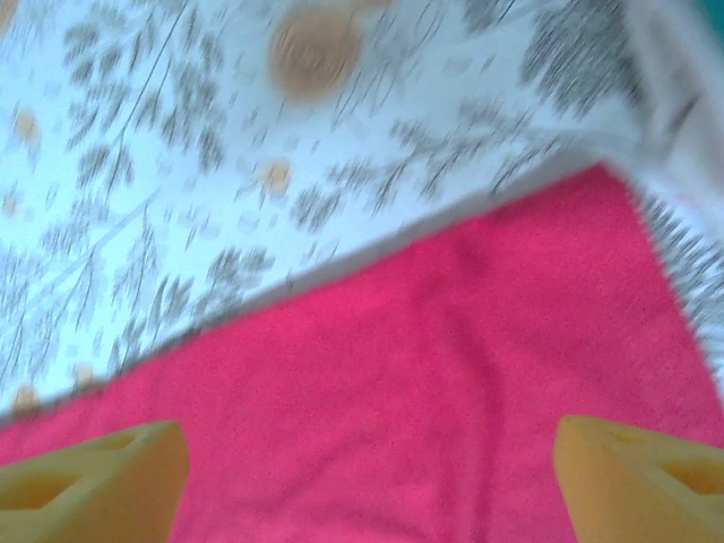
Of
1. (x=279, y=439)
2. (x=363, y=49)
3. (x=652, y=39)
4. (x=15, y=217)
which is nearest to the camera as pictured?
(x=652, y=39)

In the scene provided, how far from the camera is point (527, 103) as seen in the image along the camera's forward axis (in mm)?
160

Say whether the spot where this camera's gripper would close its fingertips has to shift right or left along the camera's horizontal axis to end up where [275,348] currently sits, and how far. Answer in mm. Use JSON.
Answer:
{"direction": "left", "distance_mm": 40}

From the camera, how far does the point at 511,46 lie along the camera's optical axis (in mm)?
160

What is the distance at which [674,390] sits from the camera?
6.05 inches

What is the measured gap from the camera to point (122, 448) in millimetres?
77

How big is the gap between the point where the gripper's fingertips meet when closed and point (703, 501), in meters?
0.06

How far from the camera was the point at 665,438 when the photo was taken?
0.08 metres

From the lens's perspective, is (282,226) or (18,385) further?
(18,385)

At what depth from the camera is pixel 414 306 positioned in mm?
176

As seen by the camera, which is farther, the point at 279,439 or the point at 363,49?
the point at 279,439

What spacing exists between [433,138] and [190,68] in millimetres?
114

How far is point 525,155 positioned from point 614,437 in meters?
0.11

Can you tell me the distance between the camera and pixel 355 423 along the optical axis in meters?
0.19

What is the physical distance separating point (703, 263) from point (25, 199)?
0.993 feet

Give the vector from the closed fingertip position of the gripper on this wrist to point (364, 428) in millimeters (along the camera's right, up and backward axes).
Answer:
(-1, -30, -92)

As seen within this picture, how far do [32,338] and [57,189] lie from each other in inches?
3.18

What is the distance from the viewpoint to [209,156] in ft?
0.64

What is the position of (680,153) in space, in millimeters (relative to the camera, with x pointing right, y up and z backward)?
(99, 37, -137)

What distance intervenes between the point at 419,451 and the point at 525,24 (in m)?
0.17

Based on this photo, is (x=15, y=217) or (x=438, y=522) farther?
(x=15, y=217)

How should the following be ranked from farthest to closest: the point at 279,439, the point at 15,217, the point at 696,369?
the point at 15,217, the point at 279,439, the point at 696,369

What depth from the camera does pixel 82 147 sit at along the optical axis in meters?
0.21

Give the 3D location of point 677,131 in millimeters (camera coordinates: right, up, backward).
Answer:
(98, 44, -138)

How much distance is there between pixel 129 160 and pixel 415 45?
140 millimetres

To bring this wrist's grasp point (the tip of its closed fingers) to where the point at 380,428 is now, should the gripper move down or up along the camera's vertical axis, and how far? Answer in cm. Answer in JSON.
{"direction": "down", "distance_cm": 3.0}

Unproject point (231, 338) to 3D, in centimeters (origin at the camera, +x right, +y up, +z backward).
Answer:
(-6.0, -3.0, -19.9)
